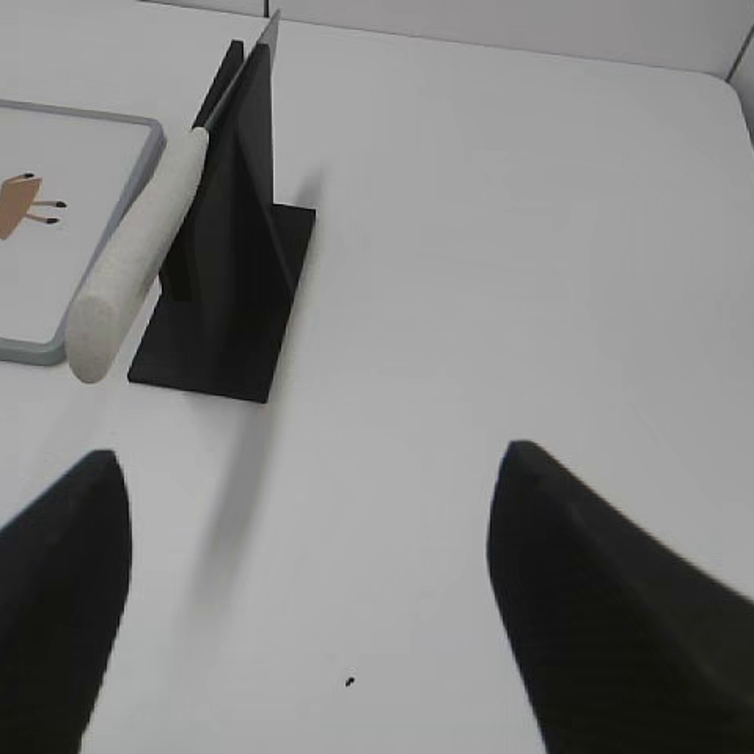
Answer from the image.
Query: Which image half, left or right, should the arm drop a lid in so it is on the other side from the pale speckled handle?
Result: right
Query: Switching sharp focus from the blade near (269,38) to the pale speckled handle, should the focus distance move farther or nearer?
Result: nearer
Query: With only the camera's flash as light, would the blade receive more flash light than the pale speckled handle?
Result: no
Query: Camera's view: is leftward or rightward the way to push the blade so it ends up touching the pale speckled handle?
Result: leftward
